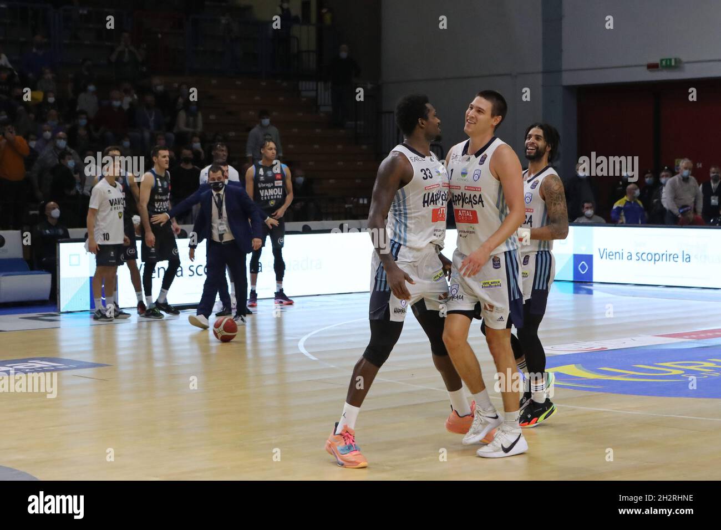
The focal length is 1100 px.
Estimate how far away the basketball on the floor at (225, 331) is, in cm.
1150.0
